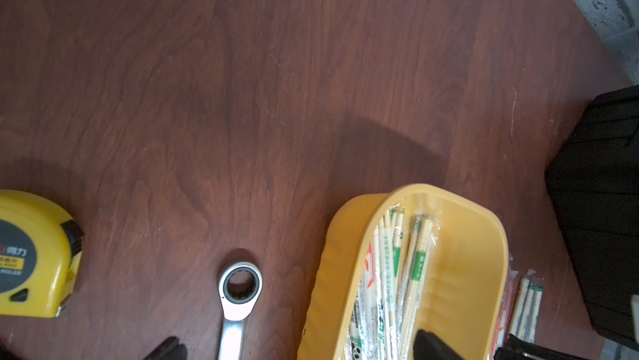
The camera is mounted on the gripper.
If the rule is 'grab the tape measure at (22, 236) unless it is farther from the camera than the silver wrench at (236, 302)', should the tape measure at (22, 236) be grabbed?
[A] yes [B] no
A
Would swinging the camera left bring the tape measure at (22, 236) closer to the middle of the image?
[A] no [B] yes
B
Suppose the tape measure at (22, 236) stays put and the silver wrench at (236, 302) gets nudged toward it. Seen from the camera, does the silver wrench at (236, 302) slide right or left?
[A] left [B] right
A
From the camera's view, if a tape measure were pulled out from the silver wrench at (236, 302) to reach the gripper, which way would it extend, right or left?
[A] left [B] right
B
